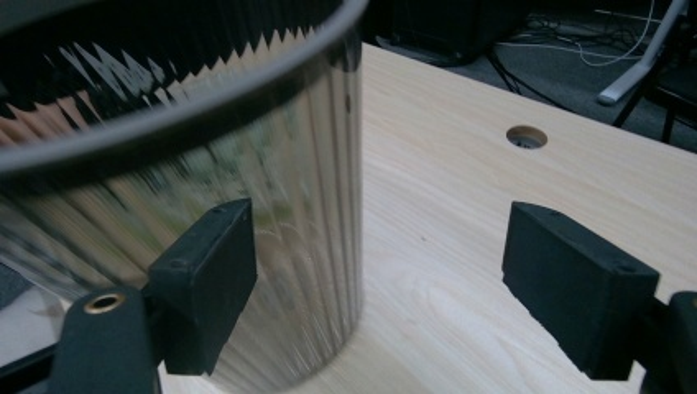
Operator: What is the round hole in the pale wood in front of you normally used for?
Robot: It is normally used for passing cables through the surface.
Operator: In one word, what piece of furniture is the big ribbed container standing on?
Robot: Table
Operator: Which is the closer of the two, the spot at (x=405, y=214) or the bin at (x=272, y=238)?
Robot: the bin at (x=272, y=238)
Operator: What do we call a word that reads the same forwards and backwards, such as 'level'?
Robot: A word that reads the same in both directions is called a palindrome.
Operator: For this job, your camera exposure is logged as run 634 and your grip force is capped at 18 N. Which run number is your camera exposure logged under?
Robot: Run 634
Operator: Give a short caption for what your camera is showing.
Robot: Clear ribbed bin beside gripper fingers
